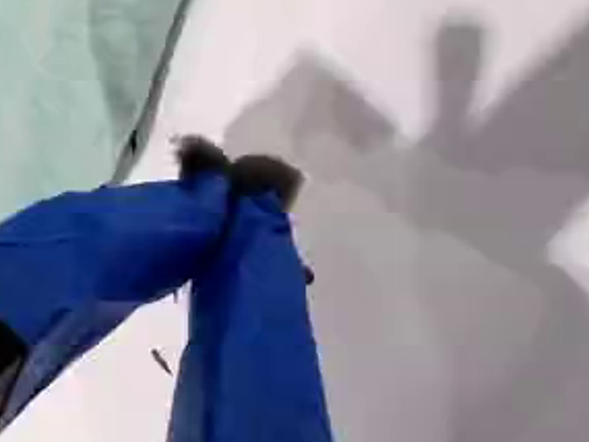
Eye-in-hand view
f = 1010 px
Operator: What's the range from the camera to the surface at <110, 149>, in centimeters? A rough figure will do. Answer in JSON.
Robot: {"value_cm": 20}
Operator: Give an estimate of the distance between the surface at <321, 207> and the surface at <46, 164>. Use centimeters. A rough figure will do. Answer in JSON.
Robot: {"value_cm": 7}
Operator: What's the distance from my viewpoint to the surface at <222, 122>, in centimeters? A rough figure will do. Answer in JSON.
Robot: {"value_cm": 19}
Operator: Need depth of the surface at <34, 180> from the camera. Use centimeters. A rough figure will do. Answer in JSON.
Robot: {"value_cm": 22}
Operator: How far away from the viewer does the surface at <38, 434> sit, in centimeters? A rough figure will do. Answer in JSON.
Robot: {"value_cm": 23}
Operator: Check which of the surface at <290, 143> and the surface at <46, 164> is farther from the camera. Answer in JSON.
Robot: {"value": "surface at <46, 164>"}
